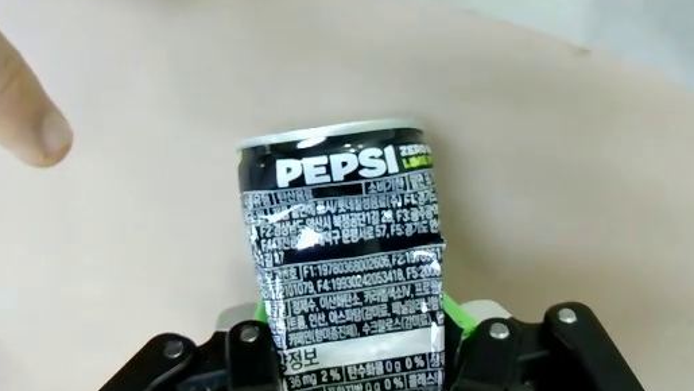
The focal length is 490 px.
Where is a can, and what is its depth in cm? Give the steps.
Position in the image: (338, 197)
Edges: (262, 296), (440, 272)
Apparent size = √((440 - 262)² + (296 - 272)²) = 180 px
Real size ≈ 4.0 cm
Depth = focal length × real size / apparent size = 490 × 4.0 / 180 = 10.9 cm
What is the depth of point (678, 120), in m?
0.13
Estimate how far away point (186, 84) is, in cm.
17.2
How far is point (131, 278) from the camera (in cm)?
17.7
